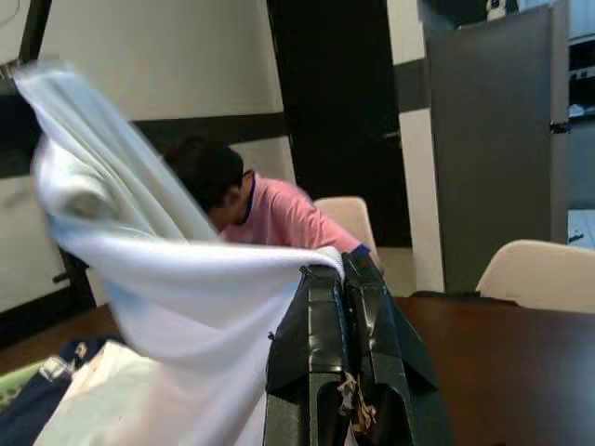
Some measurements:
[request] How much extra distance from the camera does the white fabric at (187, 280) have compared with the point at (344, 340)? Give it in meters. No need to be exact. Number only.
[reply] 0.04
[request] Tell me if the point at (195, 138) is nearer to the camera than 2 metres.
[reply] yes
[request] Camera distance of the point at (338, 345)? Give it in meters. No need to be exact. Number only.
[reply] 0.07
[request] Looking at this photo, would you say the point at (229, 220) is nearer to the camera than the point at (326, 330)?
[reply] no
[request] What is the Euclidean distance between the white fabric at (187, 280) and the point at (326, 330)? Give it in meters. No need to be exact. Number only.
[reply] 0.06
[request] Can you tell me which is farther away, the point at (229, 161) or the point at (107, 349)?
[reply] point at (229, 161)
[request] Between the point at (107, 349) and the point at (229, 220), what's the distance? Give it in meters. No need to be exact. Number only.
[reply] 0.52
